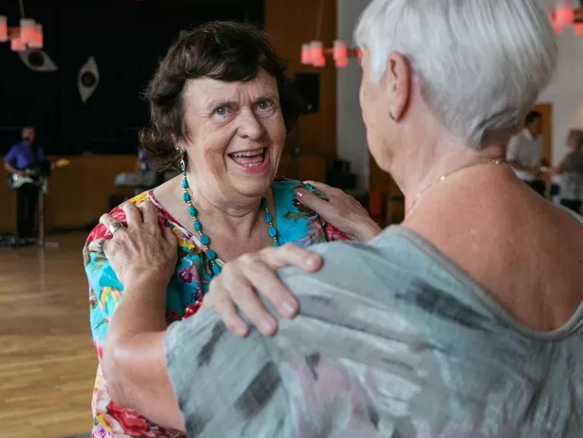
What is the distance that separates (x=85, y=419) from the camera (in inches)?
167

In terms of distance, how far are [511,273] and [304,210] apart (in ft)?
3.24

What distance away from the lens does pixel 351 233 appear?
68.1 inches

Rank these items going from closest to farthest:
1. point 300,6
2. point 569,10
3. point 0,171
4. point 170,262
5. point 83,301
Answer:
point 170,262, point 83,301, point 569,10, point 0,171, point 300,6

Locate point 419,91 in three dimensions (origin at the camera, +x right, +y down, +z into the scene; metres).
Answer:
(0.13, -0.13, 0.84)

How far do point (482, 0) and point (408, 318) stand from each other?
33 cm

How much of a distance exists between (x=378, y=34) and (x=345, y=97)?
15.4m

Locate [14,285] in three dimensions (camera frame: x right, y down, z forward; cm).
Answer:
(-269, 64, 795)

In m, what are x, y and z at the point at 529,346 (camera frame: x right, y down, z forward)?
(0.23, 0.12, 0.79)

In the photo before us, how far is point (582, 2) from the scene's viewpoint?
10.6 meters

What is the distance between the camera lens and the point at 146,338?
0.90m

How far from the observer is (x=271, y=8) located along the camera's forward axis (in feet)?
49.8

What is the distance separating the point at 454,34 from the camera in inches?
32.1

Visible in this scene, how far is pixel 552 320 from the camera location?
2.71 feet

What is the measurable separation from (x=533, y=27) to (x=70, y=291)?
23.7 ft

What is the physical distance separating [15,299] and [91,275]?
6240 mm

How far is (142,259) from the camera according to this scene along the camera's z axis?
134 centimetres

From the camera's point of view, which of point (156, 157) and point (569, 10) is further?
point (569, 10)

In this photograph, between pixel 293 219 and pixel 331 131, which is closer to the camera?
pixel 293 219

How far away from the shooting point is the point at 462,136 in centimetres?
85

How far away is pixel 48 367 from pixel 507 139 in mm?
4706

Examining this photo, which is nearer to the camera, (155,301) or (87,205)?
(155,301)

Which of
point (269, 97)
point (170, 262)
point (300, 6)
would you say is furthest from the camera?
point (300, 6)
